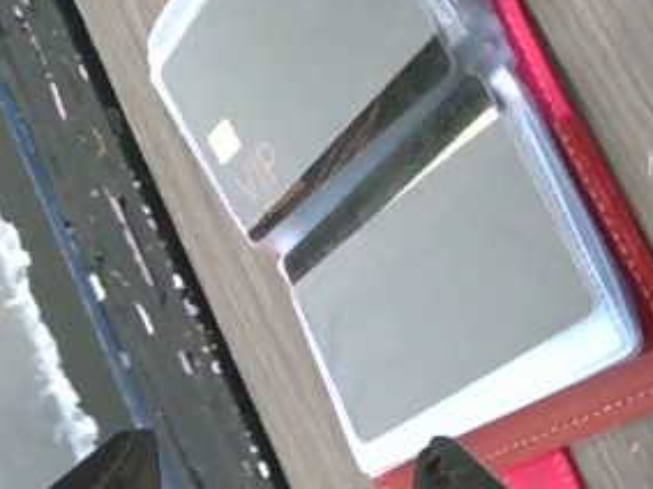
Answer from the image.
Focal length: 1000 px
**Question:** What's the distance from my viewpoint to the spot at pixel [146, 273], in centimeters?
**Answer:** 34 centimeters

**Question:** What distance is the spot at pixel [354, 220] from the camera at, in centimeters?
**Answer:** 24 centimeters

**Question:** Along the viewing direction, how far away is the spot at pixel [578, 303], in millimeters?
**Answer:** 191 millimeters

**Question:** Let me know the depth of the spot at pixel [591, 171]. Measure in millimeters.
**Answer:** 193 millimeters

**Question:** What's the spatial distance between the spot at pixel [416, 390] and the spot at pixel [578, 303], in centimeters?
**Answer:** 5 centimeters

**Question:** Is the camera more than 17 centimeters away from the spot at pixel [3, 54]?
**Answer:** yes

